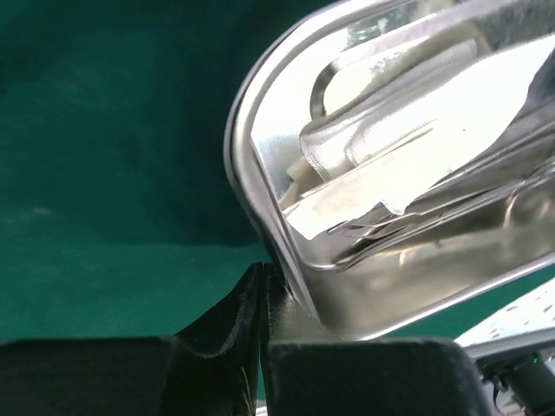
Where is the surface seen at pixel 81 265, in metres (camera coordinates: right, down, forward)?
(-0.085, 0.023, 0.142)

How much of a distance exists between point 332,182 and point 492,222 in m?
0.10

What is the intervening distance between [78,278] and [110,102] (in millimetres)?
84

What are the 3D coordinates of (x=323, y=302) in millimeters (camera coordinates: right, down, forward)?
(20, 44, 162)

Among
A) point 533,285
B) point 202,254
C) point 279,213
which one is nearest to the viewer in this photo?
point 279,213

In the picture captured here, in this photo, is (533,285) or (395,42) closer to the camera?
(395,42)

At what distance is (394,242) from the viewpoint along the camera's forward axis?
17.5cm

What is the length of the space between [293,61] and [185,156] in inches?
1.95

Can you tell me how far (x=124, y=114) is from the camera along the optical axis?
106mm

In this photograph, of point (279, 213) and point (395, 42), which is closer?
point (395, 42)

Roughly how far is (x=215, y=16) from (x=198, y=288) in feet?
0.41

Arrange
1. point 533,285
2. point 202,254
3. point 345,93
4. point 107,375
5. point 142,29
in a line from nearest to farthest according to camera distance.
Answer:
point 107,375 < point 142,29 < point 345,93 < point 202,254 < point 533,285

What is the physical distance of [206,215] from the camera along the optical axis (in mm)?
142

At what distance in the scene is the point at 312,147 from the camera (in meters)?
0.13

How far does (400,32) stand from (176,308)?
162mm

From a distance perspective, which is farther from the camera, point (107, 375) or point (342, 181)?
point (342, 181)

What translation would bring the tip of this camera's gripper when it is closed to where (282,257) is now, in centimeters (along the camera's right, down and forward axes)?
(0.8, -0.5, -0.9)

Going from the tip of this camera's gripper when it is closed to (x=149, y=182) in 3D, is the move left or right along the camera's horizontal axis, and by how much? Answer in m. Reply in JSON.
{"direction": "left", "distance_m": 0.041}

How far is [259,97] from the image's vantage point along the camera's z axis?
112mm

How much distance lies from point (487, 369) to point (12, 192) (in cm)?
58.0

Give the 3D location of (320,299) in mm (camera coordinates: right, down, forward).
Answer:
(18, 43, 163)

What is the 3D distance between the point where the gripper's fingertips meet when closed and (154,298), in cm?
6.3

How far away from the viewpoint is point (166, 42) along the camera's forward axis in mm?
95

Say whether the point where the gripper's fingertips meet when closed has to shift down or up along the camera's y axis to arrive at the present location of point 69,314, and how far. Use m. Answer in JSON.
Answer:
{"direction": "down", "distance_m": 0.025}

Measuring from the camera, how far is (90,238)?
0.439 feet

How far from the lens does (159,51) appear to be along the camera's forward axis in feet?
0.32

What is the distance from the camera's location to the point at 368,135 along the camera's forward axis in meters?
0.12
